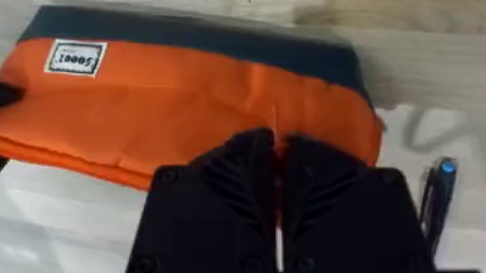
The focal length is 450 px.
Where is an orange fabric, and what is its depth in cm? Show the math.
Position in the image: (128, 121)
Endpoints: (19, 102), (379, 142)
Span in the image = √((379 - 19)² + (142 - 102)²) = 362 px
Actual span ≈ 19.9 cm
Distance = focal length · actual span / span in the image = 450 · 19.9 / 362 = 24.7 cm
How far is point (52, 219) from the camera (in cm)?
43.2
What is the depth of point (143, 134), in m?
0.222
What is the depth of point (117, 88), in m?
0.238
